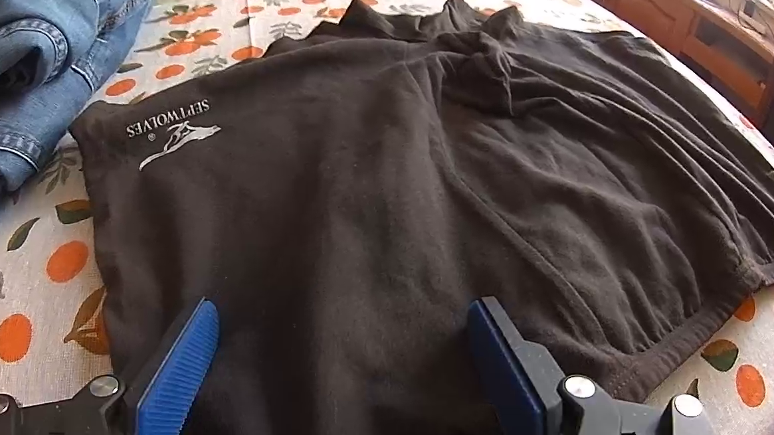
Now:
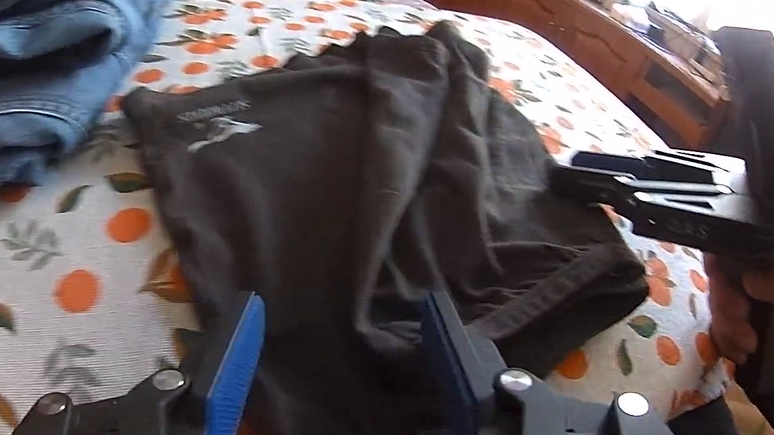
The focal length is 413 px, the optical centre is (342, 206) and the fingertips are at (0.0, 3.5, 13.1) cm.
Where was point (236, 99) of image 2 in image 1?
[196, 100]
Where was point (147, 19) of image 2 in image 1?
[108, 28]
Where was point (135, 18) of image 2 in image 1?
[82, 30]
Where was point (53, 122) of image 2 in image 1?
out of view
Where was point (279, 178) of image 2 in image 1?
[233, 190]
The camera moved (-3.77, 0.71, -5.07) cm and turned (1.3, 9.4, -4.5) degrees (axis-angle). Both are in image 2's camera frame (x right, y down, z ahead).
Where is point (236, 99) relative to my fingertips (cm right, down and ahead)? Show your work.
Same point in image 1: (196, 100)
Lens distortion: small
With the camera's turn undone = (196, 100) rotated by (-1.3, -9.4, 4.5) degrees = (125, 88)
Shift in x = 125 - 236 = -111 px
Pixels from centre = 125 - 342 = -217 px
Depth = (focal length * move right - pixels from centre * move ahead) / shift = (413 * (-3.77) - (-217) * (-5.07)) / (-111) = (-1557.01 - 1100.19) / (-111) = -2657.2 / (-111) = 23.9 cm
Right of the camera: about -6.5 cm
Down from the camera: about -6.5 cm
Offset = (right, down, depth) - fingertips = (-6.5, -6.5, 23.9) - (0.0, 3.5, 13.1) = (-6.5, -10.0, 10.8) cm
Would closing now pinch that exact spot? no
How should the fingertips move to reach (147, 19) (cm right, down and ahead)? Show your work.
Same point in image 1: (108, 28)
Lens distortion: too large to triangulate
Estimated depth: about 24.3 cm
Right of the camera: about -13.6 cm
Down from the camera: about -13.0 cm
Offset = (right, down, depth) - fingertips = (-13.6, -13.0, 24.3) - (0.0, 3.5, 13.1) = (-13.6, -16.5, 11.2) cm
Would closing now pinch that exact spot? no
